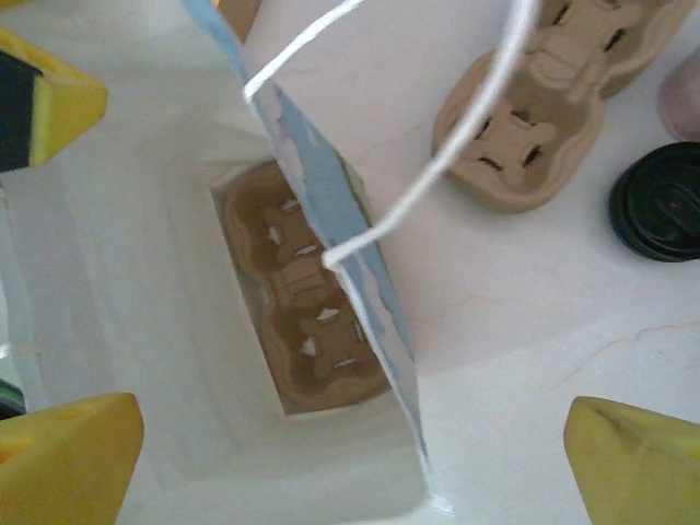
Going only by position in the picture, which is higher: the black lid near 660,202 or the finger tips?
The black lid near 660,202

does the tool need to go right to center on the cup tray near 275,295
No

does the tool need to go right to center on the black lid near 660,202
Yes

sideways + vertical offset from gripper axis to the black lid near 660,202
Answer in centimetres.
24.5 right, 3.8 down

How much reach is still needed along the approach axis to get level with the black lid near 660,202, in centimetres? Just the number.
25.8

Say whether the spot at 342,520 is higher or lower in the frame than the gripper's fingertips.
Lower

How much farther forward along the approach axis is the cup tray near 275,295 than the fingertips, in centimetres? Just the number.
25.5

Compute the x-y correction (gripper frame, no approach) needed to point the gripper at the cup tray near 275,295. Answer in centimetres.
6.8 left, 12.4 down

